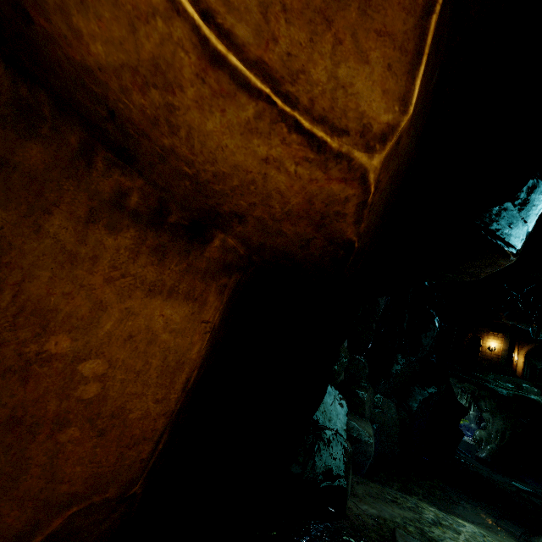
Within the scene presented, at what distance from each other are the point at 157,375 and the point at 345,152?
5.21 feet

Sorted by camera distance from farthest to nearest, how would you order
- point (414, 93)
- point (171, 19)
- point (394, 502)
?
point (394, 502), point (414, 93), point (171, 19)

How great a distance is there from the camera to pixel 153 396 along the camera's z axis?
63.3 inches

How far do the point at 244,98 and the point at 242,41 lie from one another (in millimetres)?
180

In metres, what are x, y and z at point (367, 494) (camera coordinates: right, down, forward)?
(2.64, 6.10, 7.38)

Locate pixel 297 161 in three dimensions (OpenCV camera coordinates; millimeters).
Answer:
(125, -515, 1273)

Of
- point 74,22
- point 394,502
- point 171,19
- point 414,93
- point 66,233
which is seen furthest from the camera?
point 394,502

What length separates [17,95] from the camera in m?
1.40

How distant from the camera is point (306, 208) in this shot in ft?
4.99

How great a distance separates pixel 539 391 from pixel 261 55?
1595 inches

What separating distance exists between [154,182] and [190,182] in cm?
25

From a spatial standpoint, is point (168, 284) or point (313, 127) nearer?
point (313, 127)

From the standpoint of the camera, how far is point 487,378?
25.8 m

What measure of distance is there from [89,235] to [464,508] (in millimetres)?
13443

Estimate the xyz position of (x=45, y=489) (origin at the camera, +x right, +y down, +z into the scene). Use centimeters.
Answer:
(-116, 112, 139)

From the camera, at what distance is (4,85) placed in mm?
1389

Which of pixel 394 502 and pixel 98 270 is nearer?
pixel 98 270

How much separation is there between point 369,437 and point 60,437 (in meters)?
10.5

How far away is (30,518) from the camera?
136cm

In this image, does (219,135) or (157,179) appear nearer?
(219,135)

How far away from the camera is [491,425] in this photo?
78.3 feet

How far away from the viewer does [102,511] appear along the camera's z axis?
1.54 meters

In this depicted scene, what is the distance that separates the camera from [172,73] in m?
1.07
